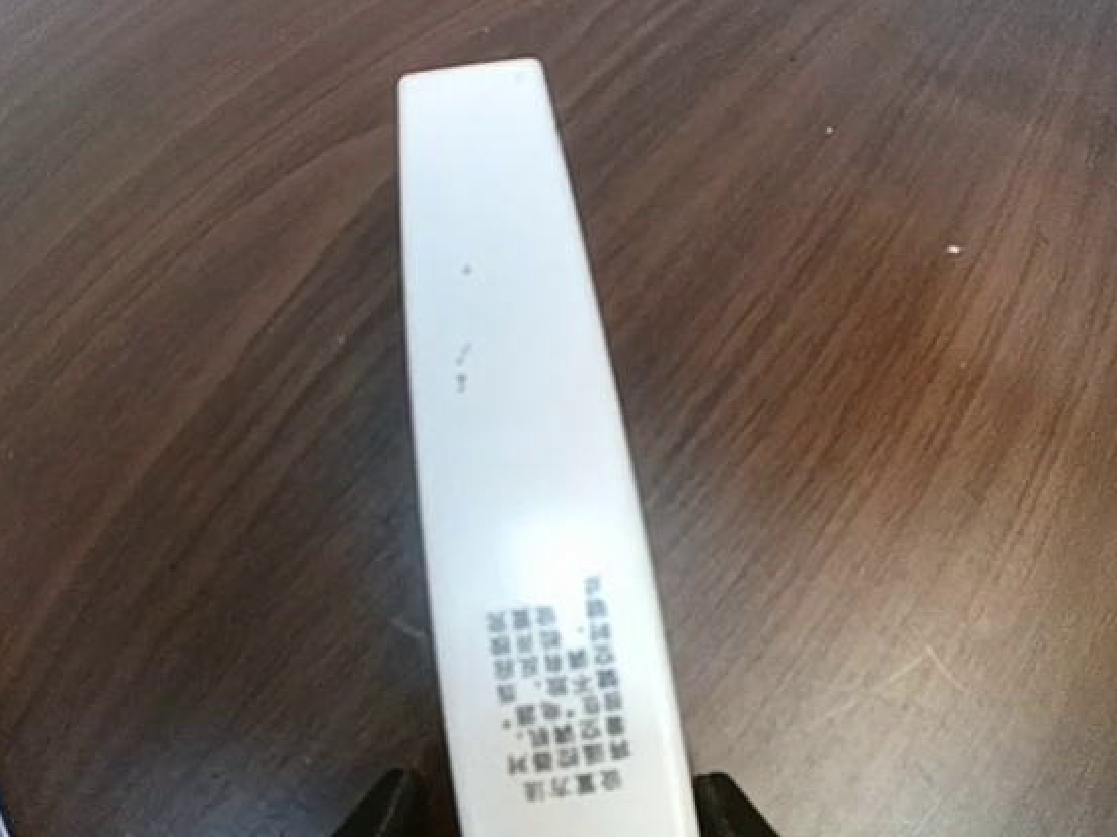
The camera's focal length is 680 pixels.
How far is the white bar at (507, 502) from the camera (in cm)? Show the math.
Actual span ≈ 2.8 cm
Edges: (423, 517), (633, 482)
Span in the image = √((633 − 423)² + (517 − 482)²) = 213 px
Depth = focal length × actual span ÷ span in the image = 680 × 2.8 ÷ 213 = 8.9 cm
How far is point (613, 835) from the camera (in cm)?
7.2
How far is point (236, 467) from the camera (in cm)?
11.6
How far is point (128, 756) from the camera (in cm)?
9.7
